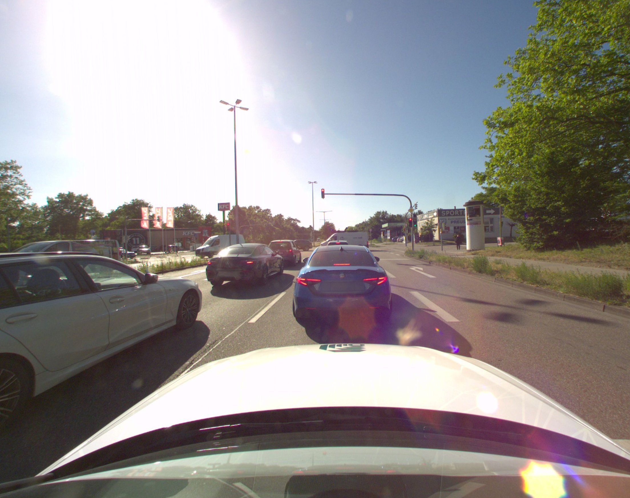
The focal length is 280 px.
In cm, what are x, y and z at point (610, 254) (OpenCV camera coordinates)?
(1184, 21, 1006)

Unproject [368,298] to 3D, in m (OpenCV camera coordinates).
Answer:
(0.93, 0.82, 4.63)

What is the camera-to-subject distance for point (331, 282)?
15.7 ft

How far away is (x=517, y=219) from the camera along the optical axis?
14758mm

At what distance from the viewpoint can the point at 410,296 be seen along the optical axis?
7.14 metres

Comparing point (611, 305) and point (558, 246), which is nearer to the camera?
point (611, 305)

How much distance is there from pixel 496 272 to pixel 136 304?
11131mm

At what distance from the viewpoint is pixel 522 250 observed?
50.8 feet

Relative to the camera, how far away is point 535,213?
13.9 m

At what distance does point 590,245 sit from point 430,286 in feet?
32.3

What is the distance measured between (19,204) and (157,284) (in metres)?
27.8

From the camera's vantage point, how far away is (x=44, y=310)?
2862 millimetres

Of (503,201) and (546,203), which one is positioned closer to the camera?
(546,203)

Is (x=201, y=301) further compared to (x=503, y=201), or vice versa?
(x=503, y=201)

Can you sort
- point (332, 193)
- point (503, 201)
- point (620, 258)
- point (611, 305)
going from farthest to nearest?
point (332, 193), point (503, 201), point (620, 258), point (611, 305)

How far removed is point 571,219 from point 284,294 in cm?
1361

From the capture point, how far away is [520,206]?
48.2 feet

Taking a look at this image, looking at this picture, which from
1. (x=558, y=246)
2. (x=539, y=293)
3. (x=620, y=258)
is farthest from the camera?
(x=558, y=246)

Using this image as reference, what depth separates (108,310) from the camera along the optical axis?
11.5 feet

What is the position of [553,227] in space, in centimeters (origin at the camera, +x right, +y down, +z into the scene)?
(1237, -110, 1326)

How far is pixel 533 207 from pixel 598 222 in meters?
2.69

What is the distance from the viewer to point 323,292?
187 inches

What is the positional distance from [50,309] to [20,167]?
3063 centimetres
